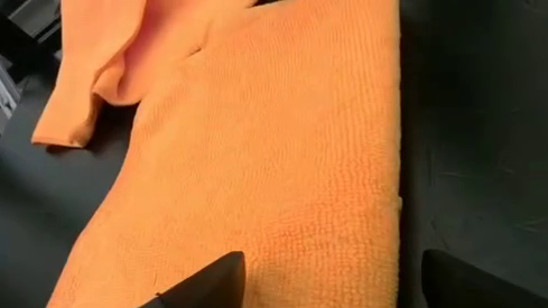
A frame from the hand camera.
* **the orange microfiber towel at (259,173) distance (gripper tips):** 0.06 m.
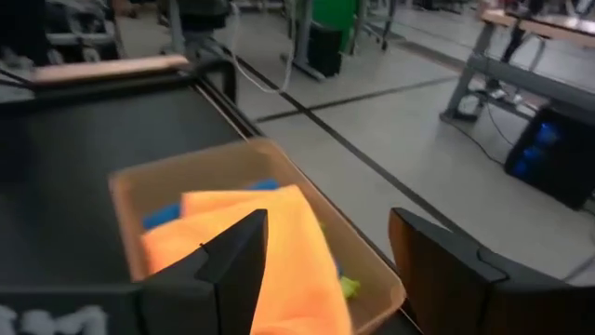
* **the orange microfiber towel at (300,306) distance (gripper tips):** 0.13 m.
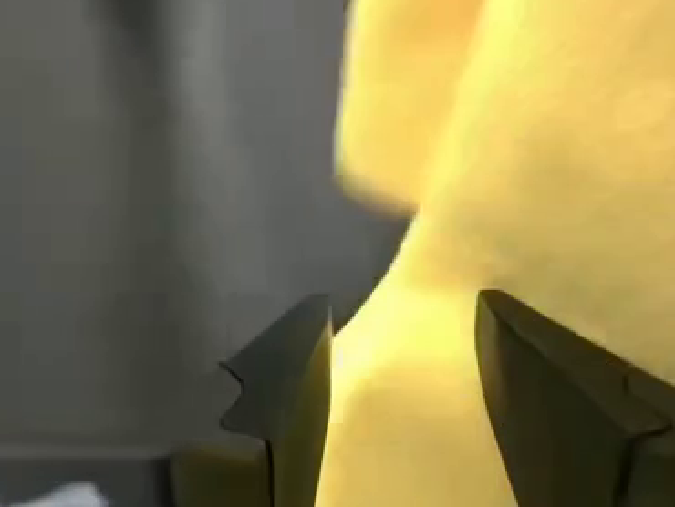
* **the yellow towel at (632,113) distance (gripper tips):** 0.05 m.
